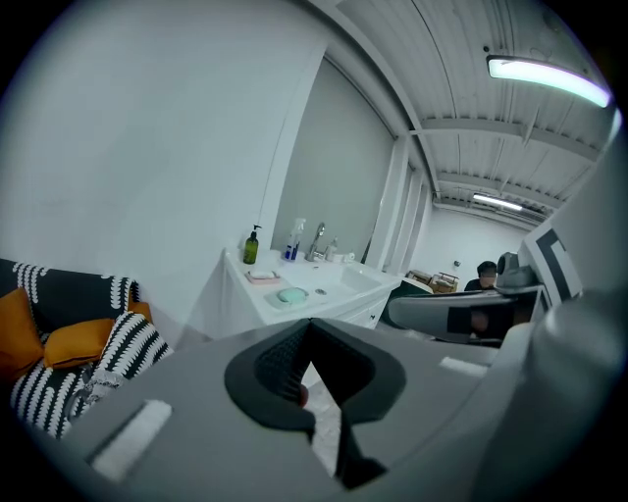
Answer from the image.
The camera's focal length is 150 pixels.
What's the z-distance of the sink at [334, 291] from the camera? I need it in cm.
92 cm

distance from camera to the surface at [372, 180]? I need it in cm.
165 cm

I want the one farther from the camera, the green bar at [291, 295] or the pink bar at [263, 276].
the pink bar

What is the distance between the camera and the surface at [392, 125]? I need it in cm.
157 cm

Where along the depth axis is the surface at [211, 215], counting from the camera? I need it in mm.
569 mm

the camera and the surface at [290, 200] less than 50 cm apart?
no

